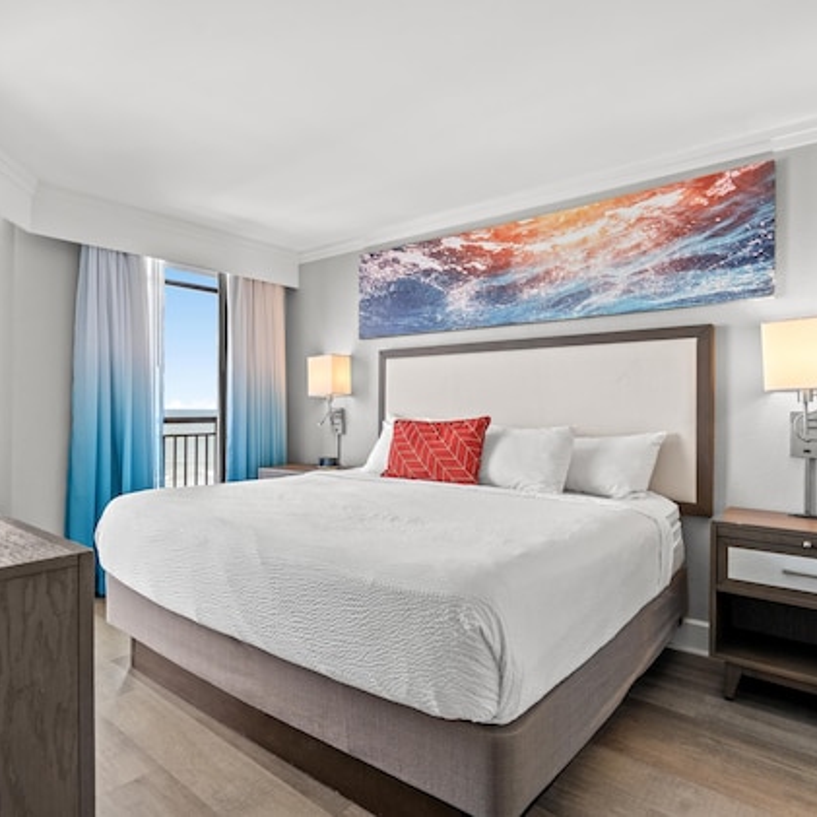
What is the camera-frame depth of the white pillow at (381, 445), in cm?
376.6
